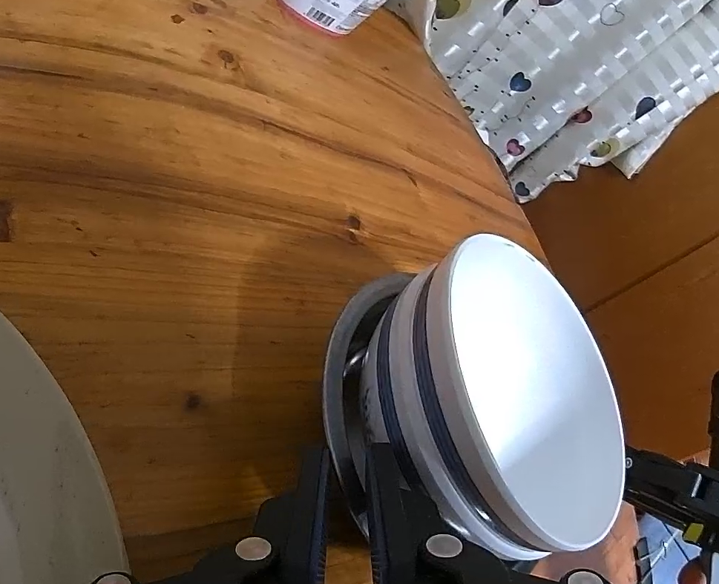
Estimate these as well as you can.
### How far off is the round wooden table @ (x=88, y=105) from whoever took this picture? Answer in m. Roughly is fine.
Close to 0.17 m.

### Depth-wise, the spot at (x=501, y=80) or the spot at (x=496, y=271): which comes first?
The spot at (x=496, y=271) is nearer the lens.

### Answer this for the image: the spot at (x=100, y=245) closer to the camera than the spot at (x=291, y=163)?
Yes.

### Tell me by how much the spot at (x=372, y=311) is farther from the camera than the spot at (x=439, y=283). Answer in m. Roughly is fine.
The spot at (x=372, y=311) sits 0.03 m further back.

